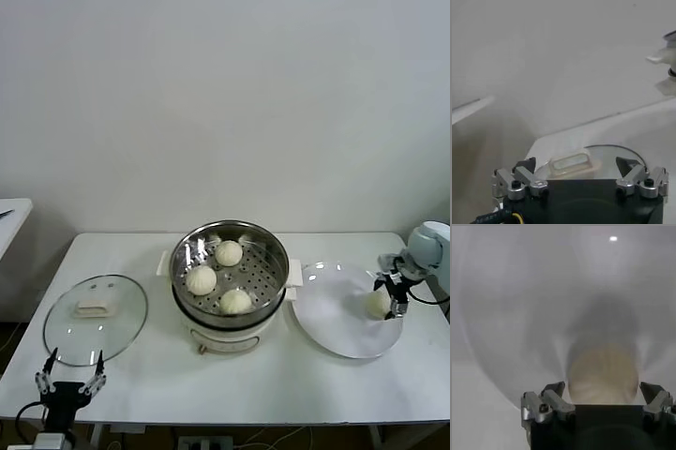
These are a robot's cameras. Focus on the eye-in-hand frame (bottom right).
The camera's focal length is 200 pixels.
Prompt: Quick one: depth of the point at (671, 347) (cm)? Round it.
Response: 24 centimetres

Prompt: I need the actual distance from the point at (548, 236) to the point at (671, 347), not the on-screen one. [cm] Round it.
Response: 20 centimetres

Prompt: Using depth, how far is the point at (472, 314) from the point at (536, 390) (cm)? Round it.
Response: 11 centimetres

